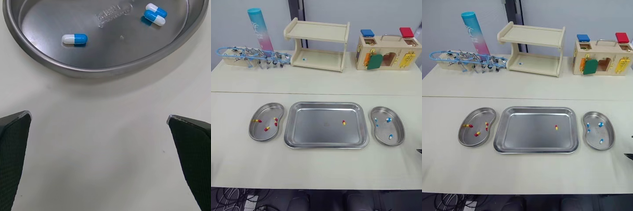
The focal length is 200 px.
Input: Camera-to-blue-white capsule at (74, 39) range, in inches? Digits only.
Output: 6.4
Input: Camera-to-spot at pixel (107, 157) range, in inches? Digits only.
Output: 5.7
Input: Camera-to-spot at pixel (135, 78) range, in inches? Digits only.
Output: 6.9
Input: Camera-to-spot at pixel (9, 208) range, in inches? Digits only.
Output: 2.7
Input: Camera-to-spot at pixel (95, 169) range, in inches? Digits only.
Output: 5.5
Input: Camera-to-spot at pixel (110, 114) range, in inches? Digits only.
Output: 6.3
